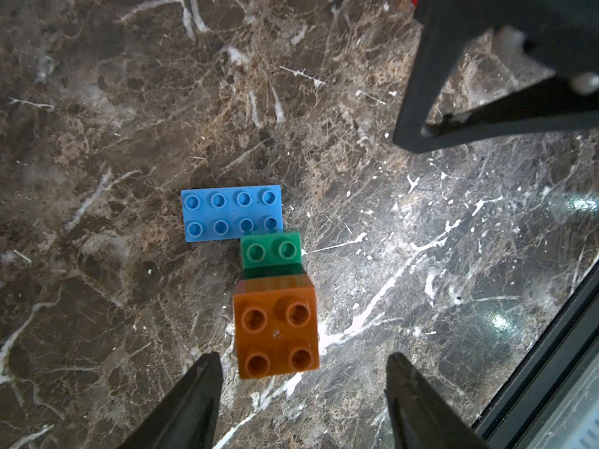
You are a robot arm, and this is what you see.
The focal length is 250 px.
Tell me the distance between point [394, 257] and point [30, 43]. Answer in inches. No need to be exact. 11 in.
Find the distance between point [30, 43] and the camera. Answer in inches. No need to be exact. 6 in.
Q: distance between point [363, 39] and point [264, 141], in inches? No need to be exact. 4 in.
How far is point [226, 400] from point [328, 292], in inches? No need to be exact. 4 in.
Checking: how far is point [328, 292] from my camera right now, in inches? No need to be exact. 8 in.
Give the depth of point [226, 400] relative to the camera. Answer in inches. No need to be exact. 8 in.
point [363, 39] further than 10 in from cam No.
